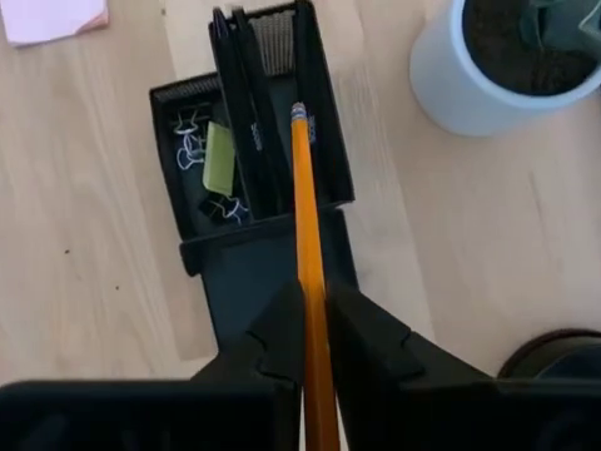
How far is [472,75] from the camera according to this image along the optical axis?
0.769 ft

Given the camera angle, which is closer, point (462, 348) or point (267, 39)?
point (267, 39)

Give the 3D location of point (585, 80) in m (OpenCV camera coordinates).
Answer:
(0.157, -0.080, 0.235)

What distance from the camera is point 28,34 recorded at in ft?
0.935

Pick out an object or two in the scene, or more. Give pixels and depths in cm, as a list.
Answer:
- orange pencil [307,213]: 12.4 cm
- yellow-green highlighter [218,158]: 26.8 cm

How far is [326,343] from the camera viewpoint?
0.295 feet

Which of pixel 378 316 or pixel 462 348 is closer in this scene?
pixel 378 316

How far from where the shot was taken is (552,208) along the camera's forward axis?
1.016 ft

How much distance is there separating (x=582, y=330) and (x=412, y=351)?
0.313m

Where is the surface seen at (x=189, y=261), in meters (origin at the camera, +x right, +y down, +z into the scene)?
(-0.072, 0.023, 0.256)

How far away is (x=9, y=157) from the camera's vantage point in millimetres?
287

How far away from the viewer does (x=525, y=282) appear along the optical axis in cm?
31.0

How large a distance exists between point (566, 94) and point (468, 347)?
18.1 cm

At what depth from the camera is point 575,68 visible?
237 mm

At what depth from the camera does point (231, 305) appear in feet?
0.957

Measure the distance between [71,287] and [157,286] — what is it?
0.065 metres

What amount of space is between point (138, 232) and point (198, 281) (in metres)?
0.058

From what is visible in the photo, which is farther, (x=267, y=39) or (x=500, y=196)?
(x=500, y=196)
